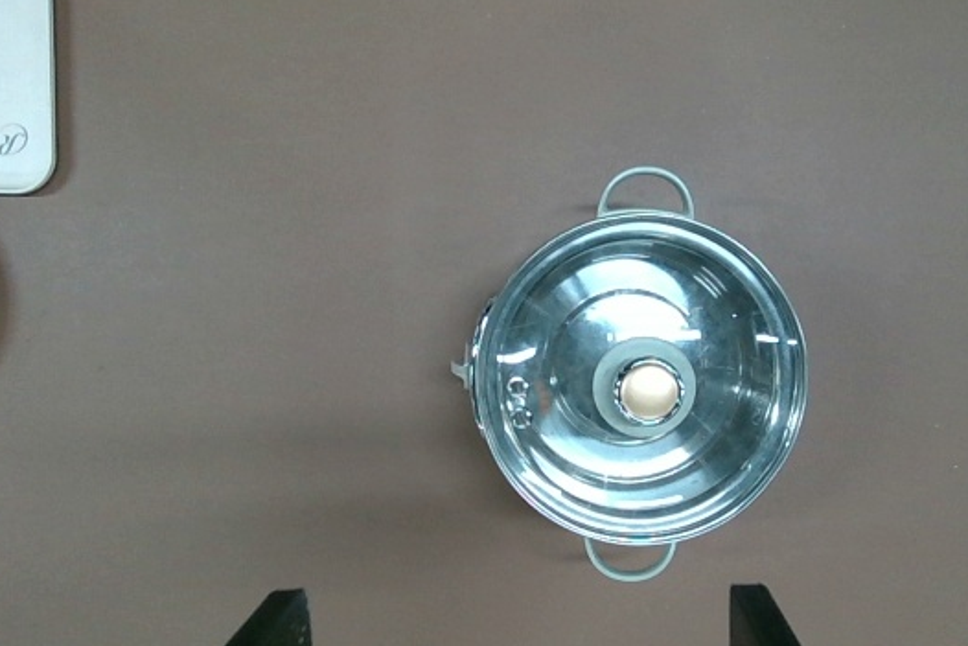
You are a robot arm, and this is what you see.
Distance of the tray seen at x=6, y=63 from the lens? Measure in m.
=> 0.621 m
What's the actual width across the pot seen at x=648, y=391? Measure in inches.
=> 10.0 in
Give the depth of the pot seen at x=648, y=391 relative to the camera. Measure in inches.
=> 18.6 in
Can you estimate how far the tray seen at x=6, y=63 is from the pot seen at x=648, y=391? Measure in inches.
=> 24.8 in
